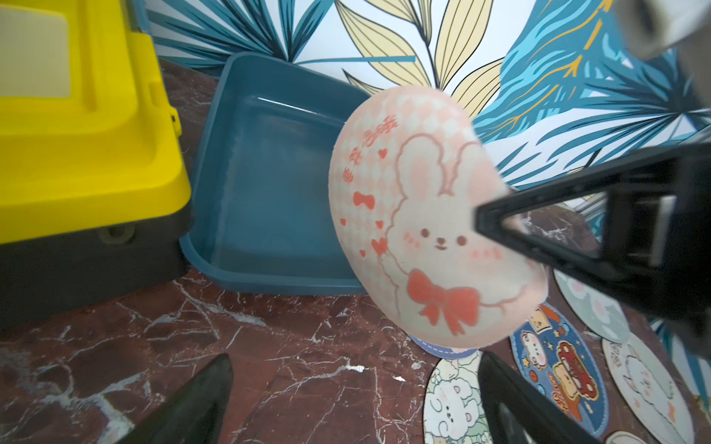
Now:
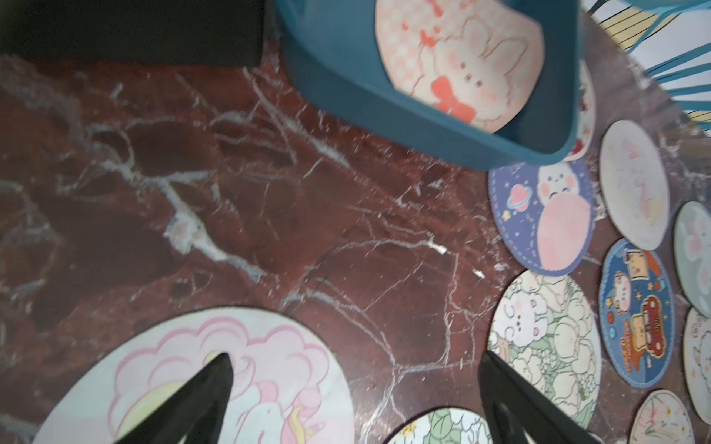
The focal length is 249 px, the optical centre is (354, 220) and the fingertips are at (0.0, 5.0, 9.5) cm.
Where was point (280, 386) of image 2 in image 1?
out of view
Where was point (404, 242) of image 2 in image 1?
[324, 374]
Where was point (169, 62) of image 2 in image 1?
[109, 296]
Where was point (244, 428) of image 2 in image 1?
out of view
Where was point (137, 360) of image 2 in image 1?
out of view
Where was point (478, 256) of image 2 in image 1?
[394, 363]
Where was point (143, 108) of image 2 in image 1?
[86, 338]
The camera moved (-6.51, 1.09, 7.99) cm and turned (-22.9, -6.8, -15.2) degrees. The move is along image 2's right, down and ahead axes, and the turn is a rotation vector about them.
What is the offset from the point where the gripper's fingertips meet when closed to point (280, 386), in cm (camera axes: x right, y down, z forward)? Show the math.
Same point in image 1: out of view, so can't triangulate
Depth by eye ≈ 16.9 cm
Right of the camera ≈ -5.0 cm
Down from the camera ≈ 10.6 cm
From the fingertips = (right, down, depth) - fingertips = (-5.0, 10.6, 16.9) - (0.0, 5.0, 9.5) = (-5.0, 5.6, 7.4) cm
If I closed now, would that point be between the fingertips? no
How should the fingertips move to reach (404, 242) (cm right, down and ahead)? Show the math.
Same point in image 1: (324, 374)
Lens distortion: small
Without the rotation = (324, 374) rotated by (22.9, 6.8, 15.2) degrees = (334, 251)
Parallax in x = 334 - 404 = -70 px
Pixels from centre = 334 - 354 = -20 px
Depth = (focal length · move right - pixels from centre · move ahead) / parallax = (249 · (-6.51) - (-20) · 7.99) / (-70) = (-1620.99 - (-159.8)) / (-70) = -1461.19 / (-70) = 20.9 cm
Right of the camera ≈ 4.1 cm
Down from the camera ≈ 1.7 cm
From the fingertips = (right, down, depth) - fingertips = (4.1, 1.7, 20.9) - (0.0, 5.0, 9.5) = (4.1, -3.3, 11.4) cm
If I closed now, would that point be between the fingertips? no
